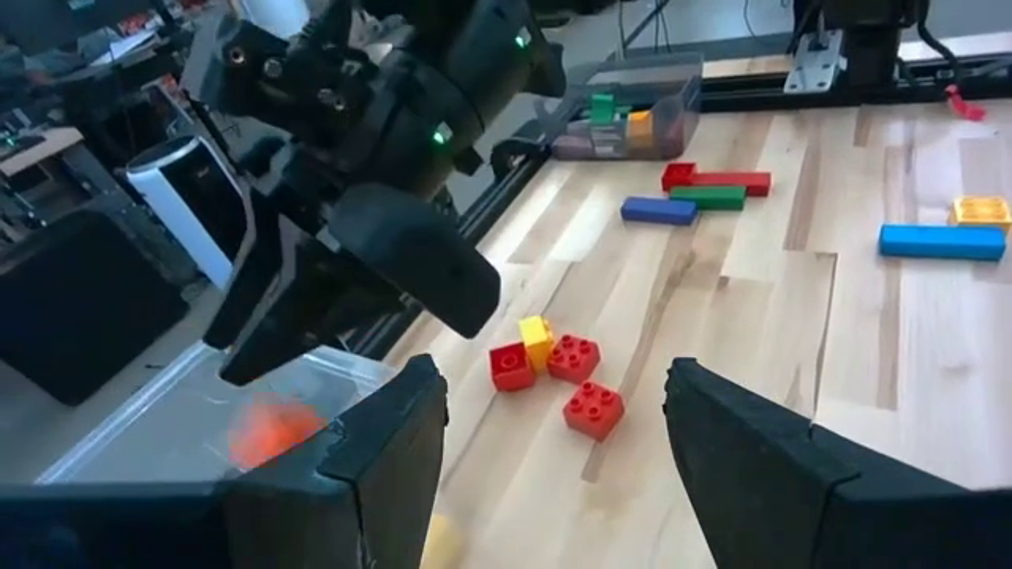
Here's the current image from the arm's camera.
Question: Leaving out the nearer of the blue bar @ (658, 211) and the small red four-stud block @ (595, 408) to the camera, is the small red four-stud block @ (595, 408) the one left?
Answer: No.

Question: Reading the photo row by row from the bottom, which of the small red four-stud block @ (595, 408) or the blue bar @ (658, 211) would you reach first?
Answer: The small red four-stud block.

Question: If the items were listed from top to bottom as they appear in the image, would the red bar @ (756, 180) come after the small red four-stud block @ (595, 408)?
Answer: No.

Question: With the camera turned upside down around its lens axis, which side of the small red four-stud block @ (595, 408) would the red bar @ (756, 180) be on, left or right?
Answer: Left.

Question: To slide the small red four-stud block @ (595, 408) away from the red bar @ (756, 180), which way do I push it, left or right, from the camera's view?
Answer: Left.

